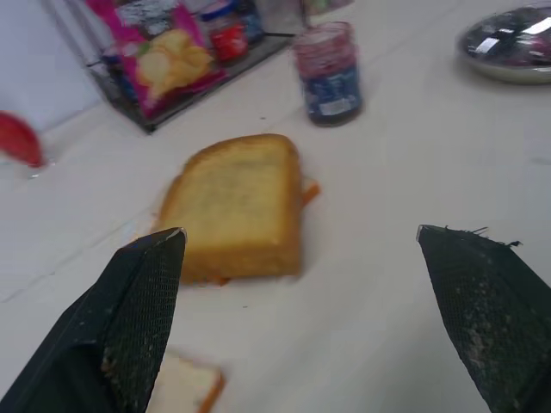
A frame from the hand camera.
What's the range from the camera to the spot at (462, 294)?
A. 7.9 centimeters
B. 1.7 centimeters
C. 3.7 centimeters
A
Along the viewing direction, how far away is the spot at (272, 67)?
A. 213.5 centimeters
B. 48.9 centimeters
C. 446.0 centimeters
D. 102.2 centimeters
B
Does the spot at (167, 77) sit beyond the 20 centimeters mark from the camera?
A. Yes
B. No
A
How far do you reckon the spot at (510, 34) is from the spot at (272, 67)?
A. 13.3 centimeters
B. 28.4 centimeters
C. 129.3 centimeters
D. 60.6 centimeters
B
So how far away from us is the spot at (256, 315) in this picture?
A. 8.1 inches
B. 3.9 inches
A
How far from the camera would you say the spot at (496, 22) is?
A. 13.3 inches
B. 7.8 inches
A
